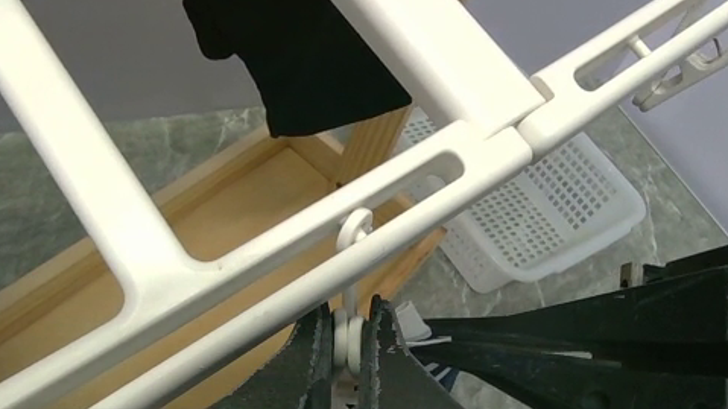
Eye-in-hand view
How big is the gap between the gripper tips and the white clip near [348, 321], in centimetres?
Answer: That's about 1.9 centimetres.
